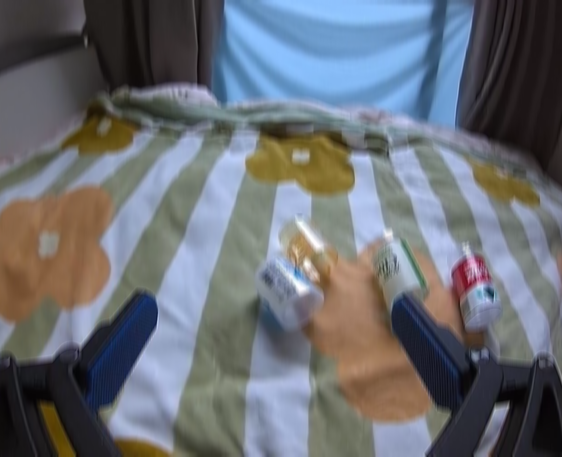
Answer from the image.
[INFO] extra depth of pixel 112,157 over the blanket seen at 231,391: 26.3 cm
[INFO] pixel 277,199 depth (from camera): 49.9 cm
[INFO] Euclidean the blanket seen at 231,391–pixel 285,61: 107.5 cm
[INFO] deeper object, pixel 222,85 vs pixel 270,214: pixel 222,85
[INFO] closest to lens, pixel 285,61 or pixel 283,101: pixel 283,101
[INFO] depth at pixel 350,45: 89.9 cm
